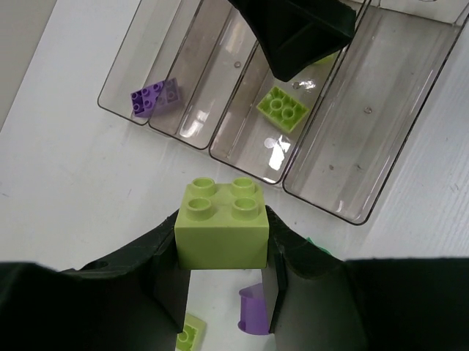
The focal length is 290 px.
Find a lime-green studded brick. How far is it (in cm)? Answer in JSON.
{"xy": [222, 222], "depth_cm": 9.5}
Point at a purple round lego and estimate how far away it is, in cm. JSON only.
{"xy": [253, 323], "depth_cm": 25.2}
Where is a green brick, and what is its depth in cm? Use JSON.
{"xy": [189, 339], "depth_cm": 31.1}
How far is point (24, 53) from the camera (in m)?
0.436
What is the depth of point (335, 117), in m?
0.308
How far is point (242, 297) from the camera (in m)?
0.263
